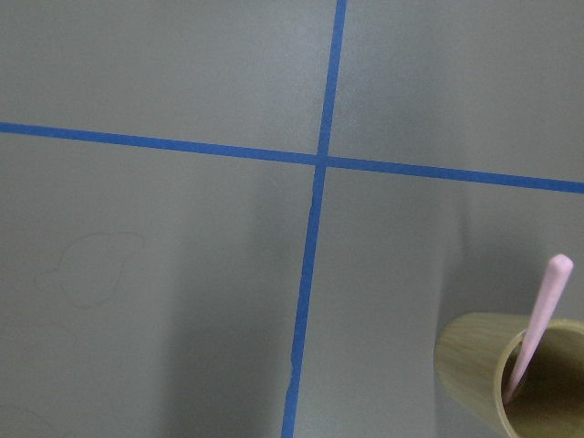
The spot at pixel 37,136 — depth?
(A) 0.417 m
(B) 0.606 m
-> (A) 0.417 m
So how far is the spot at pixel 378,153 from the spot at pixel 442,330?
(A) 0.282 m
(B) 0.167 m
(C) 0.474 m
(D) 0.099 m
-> (B) 0.167 m
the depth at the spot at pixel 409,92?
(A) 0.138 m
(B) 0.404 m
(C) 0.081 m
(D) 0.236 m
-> (B) 0.404 m
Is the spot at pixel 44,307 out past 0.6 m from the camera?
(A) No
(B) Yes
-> (A) No
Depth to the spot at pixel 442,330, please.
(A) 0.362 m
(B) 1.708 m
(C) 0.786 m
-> (A) 0.362 m
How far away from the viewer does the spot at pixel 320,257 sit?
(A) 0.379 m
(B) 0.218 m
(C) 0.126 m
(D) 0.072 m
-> (A) 0.379 m
